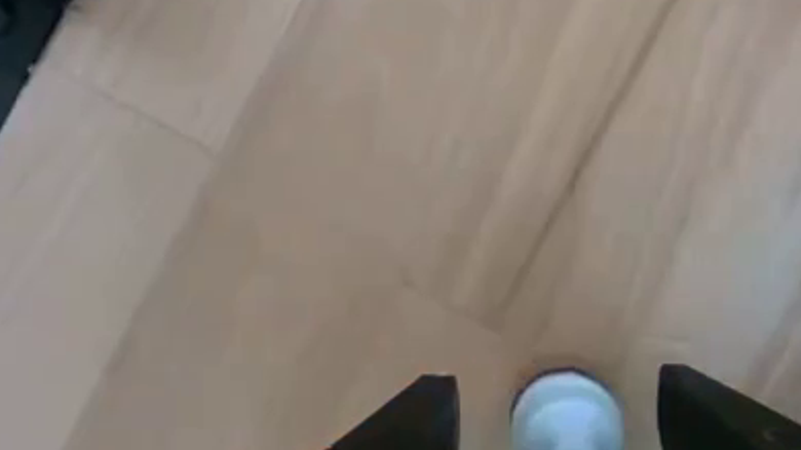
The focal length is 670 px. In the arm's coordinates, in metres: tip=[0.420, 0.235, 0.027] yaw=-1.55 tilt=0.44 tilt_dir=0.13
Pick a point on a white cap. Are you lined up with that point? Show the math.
White cap: pixel (567, 426)
Where the gripper would land: (556, 382)
Offset right in the picture ≈ 0.002 m
Offset up in the picture ≈ -0.008 m
Picture right, in the arm's axes = (cos(yaw), sin(yaw)) = (cos(-1.55), sin(-1.55)) = (0.021, -1.000)
Picture up, in the arm's axes = (-sin(yaw), cos(yaw)) = (1.000, 0.021)
Move = offset right × picture right + offset up × picture up = 0.002 × (0.021, -1.000) + (-0.008) × (1.000, 0.021) = (-0.008, -0.002) m
New position = tip + move = (0.420, 0.235) + (-0.008, -0.002) = (0.412, 0.233) m
Distance to move = √((-0.008)² + (-0.002)²) = 0.008 m
Lined up (within 0.02 m)? 0.008 < 0.02, so yes
